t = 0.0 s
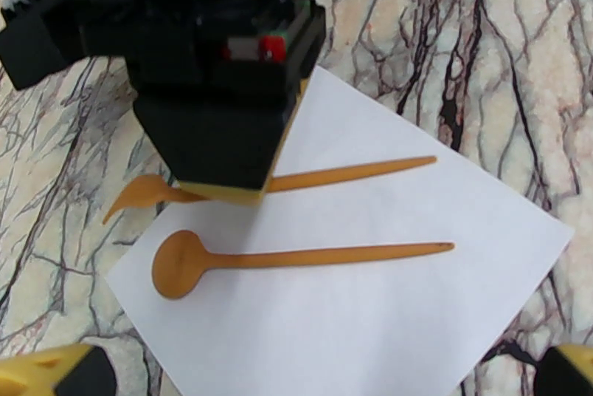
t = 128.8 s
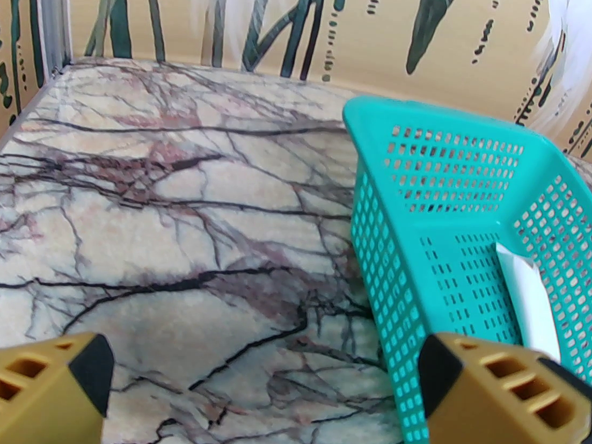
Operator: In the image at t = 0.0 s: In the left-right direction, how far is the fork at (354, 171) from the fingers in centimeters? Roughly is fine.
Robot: right by 3
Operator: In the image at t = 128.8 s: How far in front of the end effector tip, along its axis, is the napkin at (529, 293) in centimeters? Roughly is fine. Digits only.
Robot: 8
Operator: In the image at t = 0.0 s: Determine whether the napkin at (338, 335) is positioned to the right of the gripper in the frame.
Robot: yes
